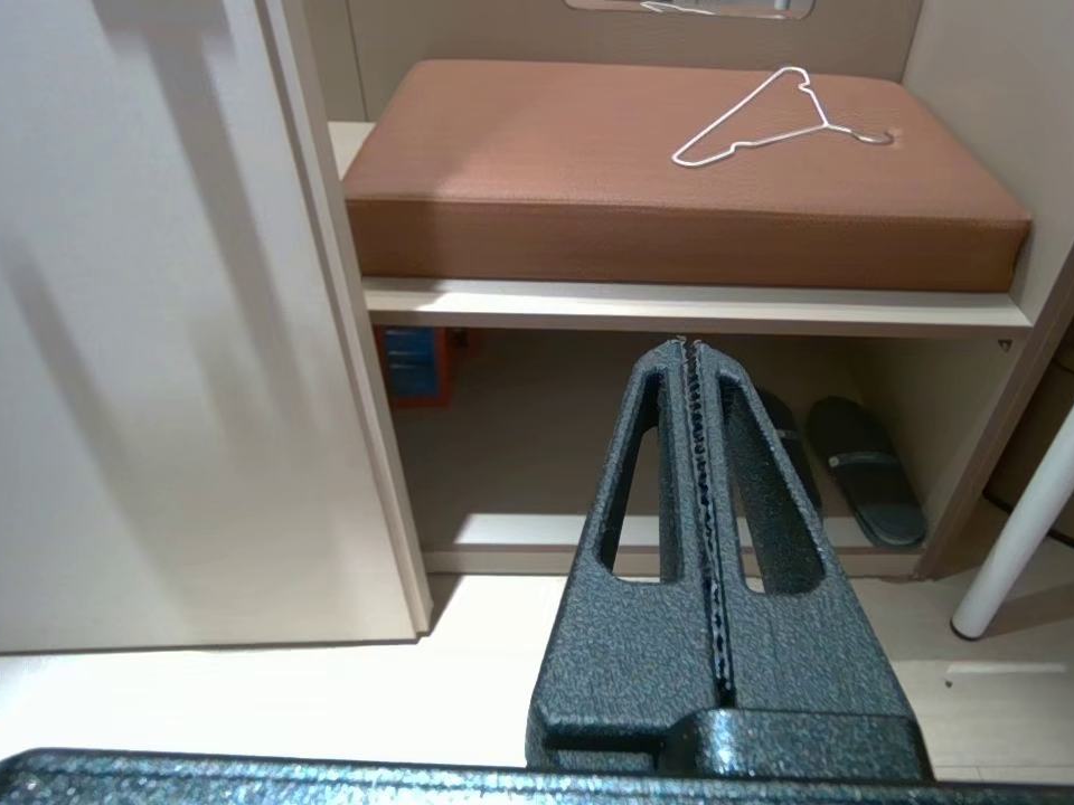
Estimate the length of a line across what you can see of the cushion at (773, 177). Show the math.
True size ≈ 67.2 cm
Edge pixels: (351, 166), (1001, 184)
Size in pixels = √((1001 − 351)² + (184 − 166)²) = 650 px
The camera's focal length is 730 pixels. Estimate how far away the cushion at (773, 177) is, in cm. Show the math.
Distance = focal length × true size / size in pixels = 730 × 67.2 / 650 = 75.5 cm
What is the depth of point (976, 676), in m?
0.89
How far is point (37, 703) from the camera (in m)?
0.82
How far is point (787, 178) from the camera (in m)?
0.74
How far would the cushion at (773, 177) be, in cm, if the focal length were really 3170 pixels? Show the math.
Distance = focal length × true size / size in pixels = 3170 × 67.2 / 650 = 327.7 cm
